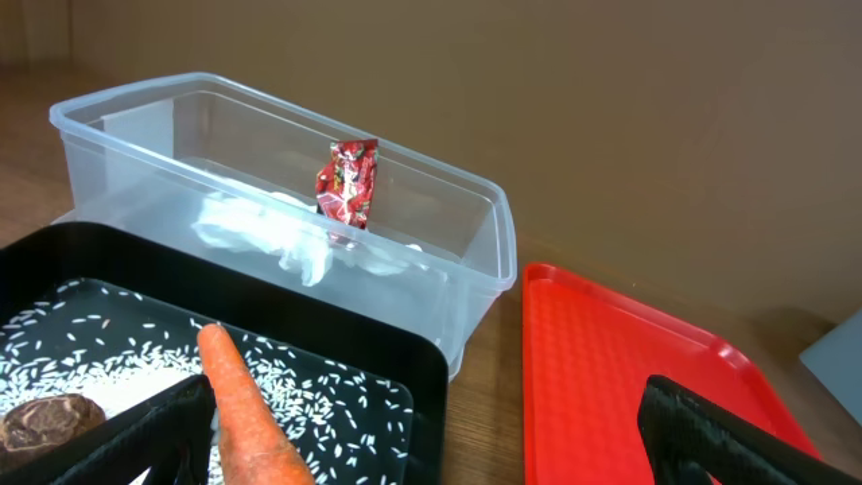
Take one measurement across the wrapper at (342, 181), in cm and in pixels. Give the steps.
True size ≈ 5.1 cm
Endpoints: (317, 179), (373, 184)
Apparent size = √((373 − 317)² + (184 − 179)²) = 56 px
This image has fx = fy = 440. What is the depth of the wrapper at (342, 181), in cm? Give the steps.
Depth = focal length × true size ÷ apparent size = 440 × 5.1 ÷ 56 = 40.1 cm
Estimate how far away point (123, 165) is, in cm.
27.2
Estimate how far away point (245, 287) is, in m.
0.293
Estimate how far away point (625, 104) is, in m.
0.538
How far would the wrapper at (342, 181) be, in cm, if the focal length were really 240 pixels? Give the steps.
Depth = focal length × true size ÷ apparent size = 240 × 5.1 ÷ 56 = 21.9 cm
